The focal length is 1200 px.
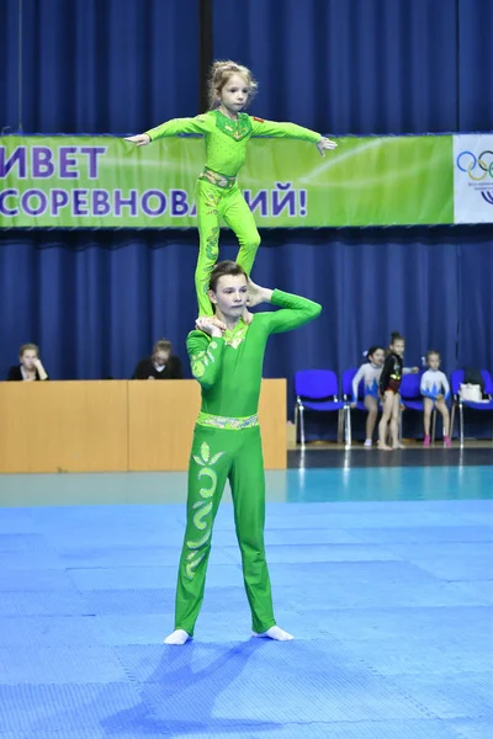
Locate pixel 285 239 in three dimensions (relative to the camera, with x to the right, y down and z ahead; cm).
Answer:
(55, -186, 1714)

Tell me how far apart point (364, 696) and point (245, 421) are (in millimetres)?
1408

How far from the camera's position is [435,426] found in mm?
17141

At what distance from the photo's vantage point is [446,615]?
6.11 m

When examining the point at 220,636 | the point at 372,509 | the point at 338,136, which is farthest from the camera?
the point at 338,136

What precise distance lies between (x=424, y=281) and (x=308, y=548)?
970 cm

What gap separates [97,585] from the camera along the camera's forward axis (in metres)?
6.95

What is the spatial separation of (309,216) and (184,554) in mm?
11141

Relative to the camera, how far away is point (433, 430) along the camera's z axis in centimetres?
1659

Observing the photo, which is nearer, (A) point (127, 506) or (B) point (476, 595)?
(B) point (476, 595)

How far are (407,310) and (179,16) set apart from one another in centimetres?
535

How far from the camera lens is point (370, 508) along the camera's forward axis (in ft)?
33.6

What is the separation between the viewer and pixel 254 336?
5582 mm

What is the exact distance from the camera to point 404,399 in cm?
1664

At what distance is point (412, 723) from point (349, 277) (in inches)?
522

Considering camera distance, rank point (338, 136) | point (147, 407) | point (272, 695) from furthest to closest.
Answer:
point (338, 136) → point (147, 407) → point (272, 695)

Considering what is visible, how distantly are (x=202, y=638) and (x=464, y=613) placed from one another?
1.40m

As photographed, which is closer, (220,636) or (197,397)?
(220,636)

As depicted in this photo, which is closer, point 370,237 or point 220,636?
point 220,636

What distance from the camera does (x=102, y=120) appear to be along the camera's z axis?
1697 centimetres

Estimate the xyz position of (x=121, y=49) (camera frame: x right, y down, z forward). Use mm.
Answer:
(-1776, -4541, 17031)

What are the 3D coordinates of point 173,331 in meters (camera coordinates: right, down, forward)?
(-1.04, -0.53, 17.06)

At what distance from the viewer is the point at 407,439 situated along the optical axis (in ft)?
56.6
